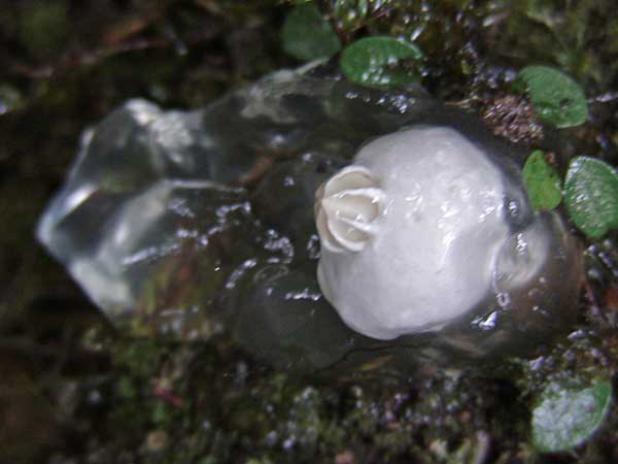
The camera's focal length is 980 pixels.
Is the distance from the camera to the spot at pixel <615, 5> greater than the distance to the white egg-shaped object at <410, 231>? yes
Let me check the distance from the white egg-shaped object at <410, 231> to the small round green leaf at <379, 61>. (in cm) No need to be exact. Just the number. 3
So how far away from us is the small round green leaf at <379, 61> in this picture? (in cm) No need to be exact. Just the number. 13
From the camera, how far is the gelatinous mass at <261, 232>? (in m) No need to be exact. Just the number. 0.14
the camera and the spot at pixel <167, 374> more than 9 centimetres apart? yes
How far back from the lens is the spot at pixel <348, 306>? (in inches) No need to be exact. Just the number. 5
